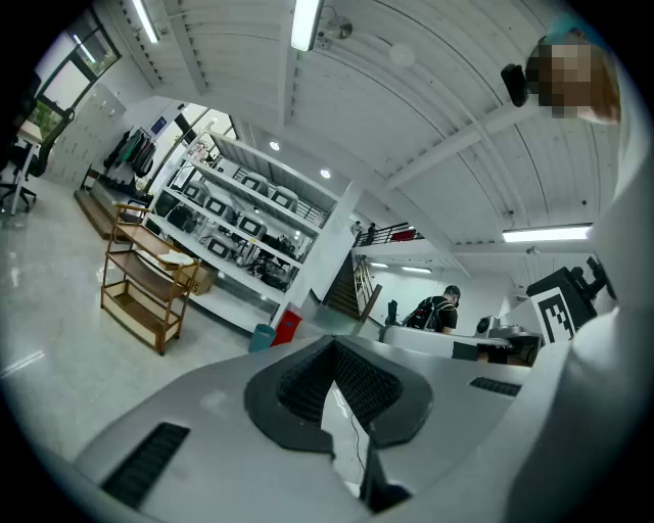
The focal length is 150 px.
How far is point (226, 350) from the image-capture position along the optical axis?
114.3 cm

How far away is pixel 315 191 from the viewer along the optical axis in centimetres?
175.3

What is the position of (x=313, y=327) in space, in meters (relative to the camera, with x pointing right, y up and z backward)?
(-0.294, -1.166, -2.569)

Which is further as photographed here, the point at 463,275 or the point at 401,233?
the point at 401,233

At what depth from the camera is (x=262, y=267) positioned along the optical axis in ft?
5.77

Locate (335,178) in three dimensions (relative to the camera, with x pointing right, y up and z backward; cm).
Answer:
(22.8, 336.4, -584.6)

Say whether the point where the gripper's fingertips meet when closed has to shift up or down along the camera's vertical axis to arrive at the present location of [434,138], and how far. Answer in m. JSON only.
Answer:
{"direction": "up", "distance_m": 1.430}

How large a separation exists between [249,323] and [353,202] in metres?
2.05

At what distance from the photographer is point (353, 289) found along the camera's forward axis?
202.98 inches

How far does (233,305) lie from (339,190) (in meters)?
5.93

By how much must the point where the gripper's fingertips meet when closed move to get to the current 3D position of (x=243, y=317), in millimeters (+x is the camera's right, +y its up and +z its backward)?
(-996, -594, -1472)

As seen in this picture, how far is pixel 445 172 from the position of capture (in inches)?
62.08

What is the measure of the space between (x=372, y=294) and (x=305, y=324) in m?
2.56

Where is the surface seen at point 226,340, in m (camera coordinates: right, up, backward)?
(-1.029, -0.795, -1.268)

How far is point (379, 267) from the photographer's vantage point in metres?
6.67

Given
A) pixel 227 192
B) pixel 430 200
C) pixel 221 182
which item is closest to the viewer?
pixel 221 182

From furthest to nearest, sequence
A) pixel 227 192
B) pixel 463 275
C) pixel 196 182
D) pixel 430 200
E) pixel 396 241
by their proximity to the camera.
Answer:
pixel 396 241, pixel 463 275, pixel 430 200, pixel 227 192, pixel 196 182

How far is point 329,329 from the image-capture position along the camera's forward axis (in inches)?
111.92

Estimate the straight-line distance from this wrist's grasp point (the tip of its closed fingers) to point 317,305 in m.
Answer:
3.99

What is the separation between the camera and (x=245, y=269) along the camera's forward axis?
1.76 metres

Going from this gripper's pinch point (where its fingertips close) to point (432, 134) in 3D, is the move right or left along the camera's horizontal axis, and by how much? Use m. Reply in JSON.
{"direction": "right", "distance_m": 1.126}

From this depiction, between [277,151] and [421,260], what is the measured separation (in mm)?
7286

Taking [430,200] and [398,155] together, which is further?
[430,200]

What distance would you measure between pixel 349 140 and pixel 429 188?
1.38m

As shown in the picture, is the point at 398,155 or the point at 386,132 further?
the point at 398,155

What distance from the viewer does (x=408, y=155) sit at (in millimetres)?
1694

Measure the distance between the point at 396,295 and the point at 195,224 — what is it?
5.67 meters
